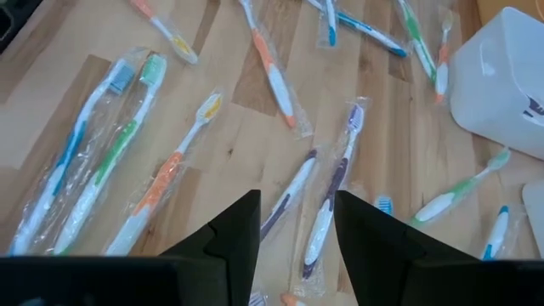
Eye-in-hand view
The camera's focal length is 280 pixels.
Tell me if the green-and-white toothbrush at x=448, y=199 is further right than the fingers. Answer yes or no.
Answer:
yes
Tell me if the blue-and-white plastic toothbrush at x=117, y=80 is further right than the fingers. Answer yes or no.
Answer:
no
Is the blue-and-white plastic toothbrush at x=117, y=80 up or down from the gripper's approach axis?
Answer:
up
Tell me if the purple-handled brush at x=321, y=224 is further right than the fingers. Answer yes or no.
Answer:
yes
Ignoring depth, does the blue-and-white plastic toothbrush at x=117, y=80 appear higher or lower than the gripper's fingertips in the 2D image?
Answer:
higher
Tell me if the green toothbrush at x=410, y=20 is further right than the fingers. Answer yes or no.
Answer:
yes
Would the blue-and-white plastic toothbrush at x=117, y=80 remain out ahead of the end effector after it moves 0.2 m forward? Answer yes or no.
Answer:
no
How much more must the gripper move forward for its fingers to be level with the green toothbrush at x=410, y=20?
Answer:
13.1 in
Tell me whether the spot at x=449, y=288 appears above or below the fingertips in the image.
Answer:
below
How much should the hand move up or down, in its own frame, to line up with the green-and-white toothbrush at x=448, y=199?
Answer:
3.7 in down
